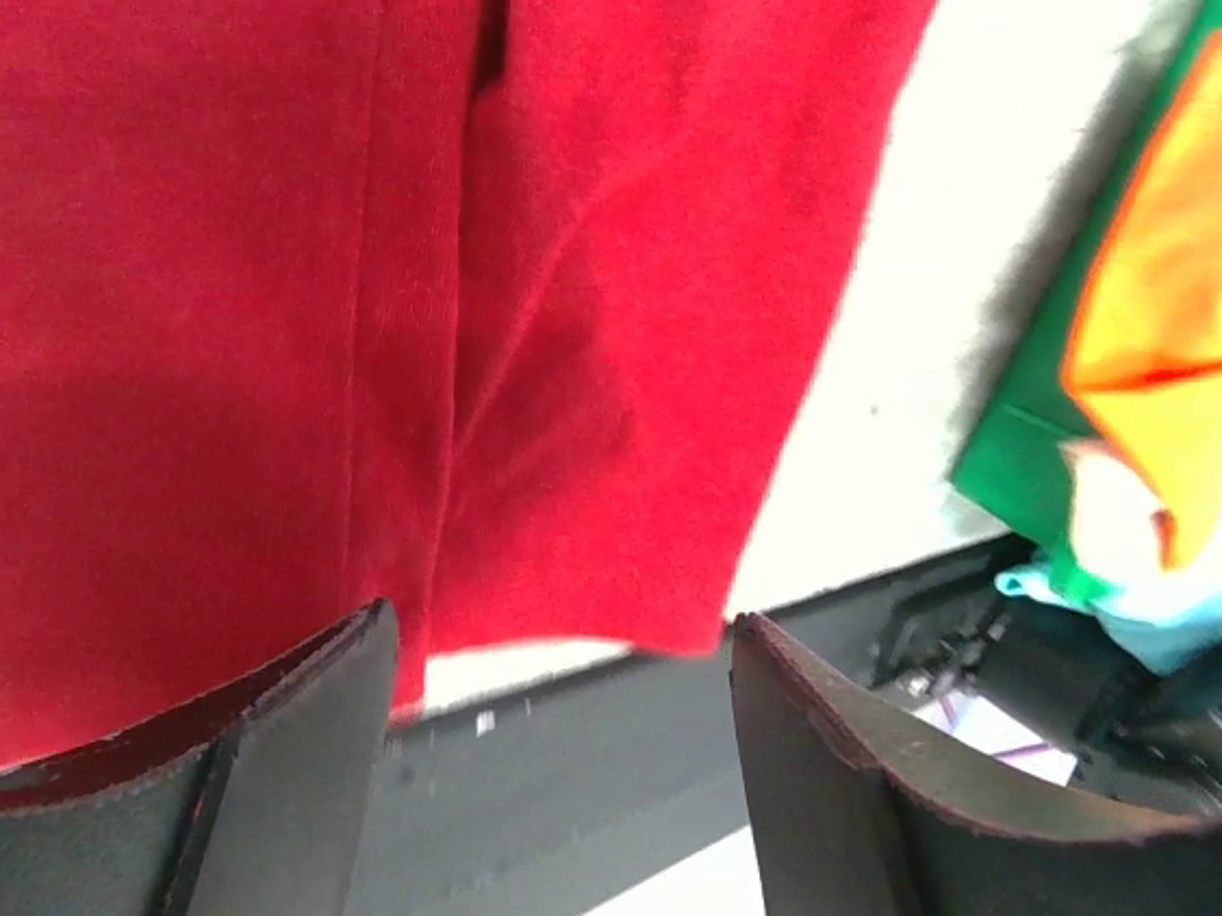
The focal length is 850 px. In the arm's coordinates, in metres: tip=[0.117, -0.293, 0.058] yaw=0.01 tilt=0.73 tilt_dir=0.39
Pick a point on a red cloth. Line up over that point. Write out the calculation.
Red cloth: pixel (315, 304)
Spot straight below the gripper: (449, 530)
Offset right in the picture ≈ -0.019 m
Offset up in the picture ≈ 0.053 m
Picture right, in the arm's axes = (cos(yaw), sin(yaw)) = (cos(0.01), sin(0.01)) = (1.000, 0.010)
Picture up, in the arm's axes = (-sin(yaw), cos(yaw)) = (-0.010, 1.000)
Move = offset right × picture right + offset up × picture up = -0.019 × (1.000, 0.010) + 0.053 × (-0.010, 1.000) = (-0.020, 0.053) m
Target = tip + move = (0.117, -0.293) + (-0.020, 0.053) = (0.097, -0.240) m
Length of the move = √((-0.020)² + 0.053²) = 0.057 m
Lined up to begin with (within 0.02 m)? 0.057 ≥ 0.02, so no
